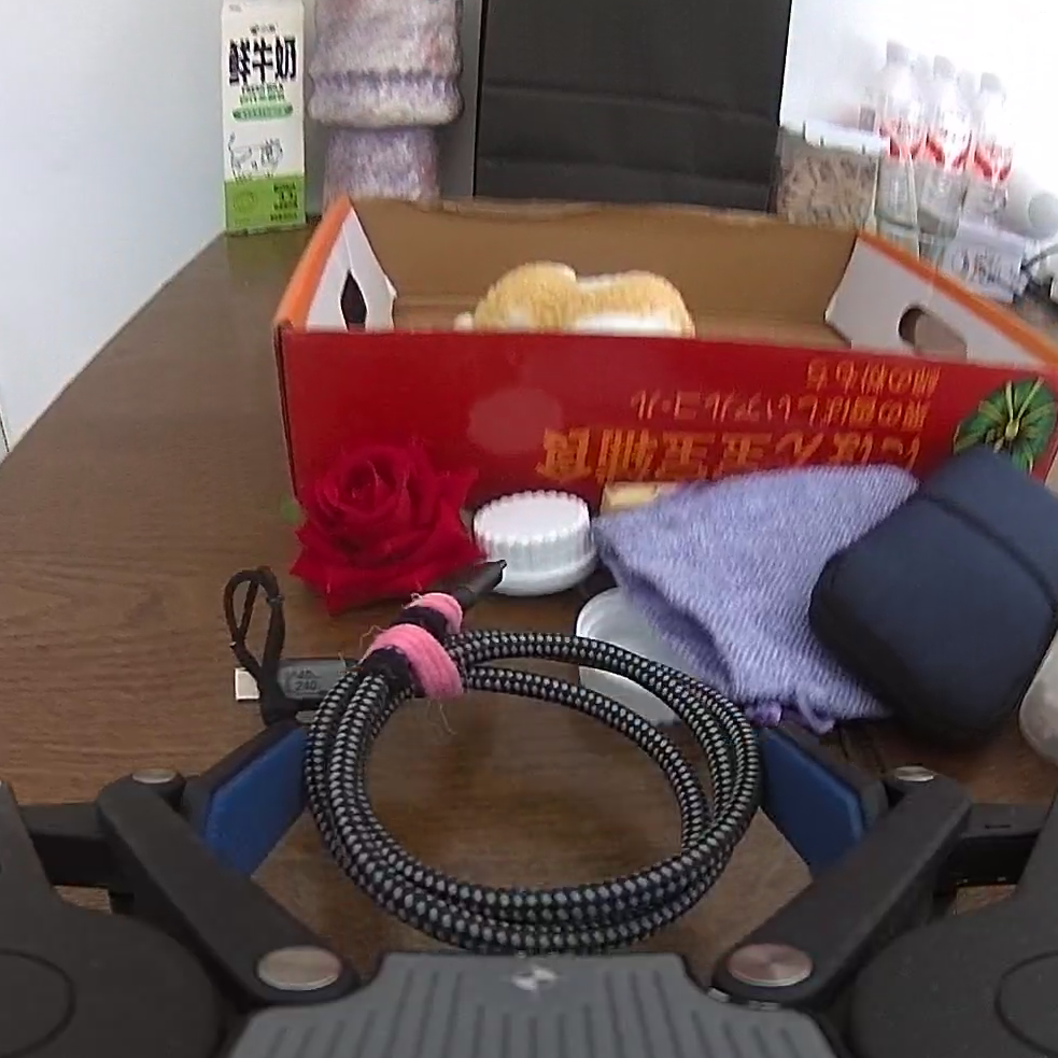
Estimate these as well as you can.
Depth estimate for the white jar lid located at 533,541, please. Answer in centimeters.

It's about 24.2 centimeters away.

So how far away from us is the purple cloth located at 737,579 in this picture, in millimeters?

The purple cloth located at 737,579 sits about 228 millimeters away.

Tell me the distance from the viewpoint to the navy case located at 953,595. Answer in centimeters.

21.3 centimeters or so.

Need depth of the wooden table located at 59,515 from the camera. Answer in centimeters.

The wooden table located at 59,515 sits about 27.5 centimeters away.

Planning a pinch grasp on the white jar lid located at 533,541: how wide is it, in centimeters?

roughly 3.3 centimeters

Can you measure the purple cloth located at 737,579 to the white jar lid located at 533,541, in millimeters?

My estimate is 62 millimeters.

